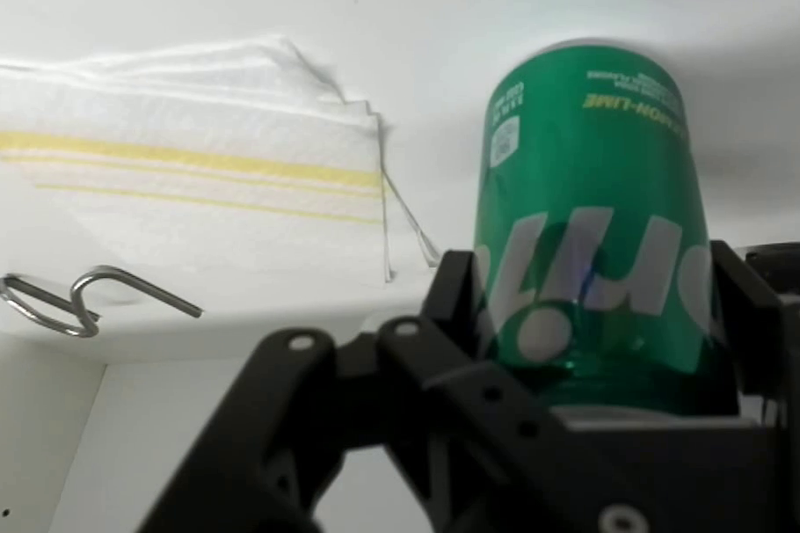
Would lifting the green can seen at (588, 154) straight up in the picture leave it on the right side of the image? Answer: yes
In a vertically flipped version of this photo, is the green can seen at (588, 154) on the right or left? Answer: right
